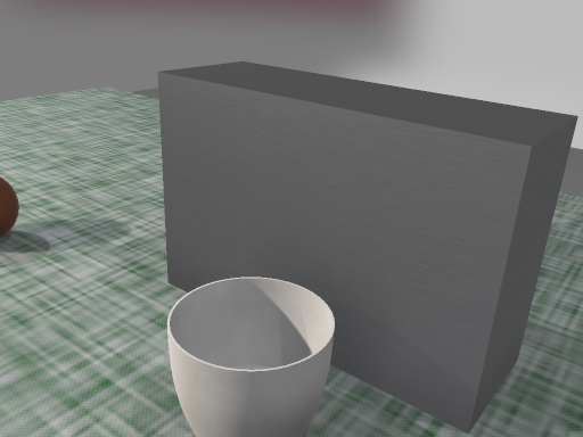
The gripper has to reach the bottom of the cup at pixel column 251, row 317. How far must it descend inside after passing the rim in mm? around 51 mm
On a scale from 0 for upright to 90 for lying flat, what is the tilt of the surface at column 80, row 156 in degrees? around 90°
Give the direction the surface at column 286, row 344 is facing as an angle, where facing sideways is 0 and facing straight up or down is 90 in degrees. around 11°
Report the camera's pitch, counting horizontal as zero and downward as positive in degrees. around 23°
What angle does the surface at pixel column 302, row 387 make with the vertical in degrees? around 3°
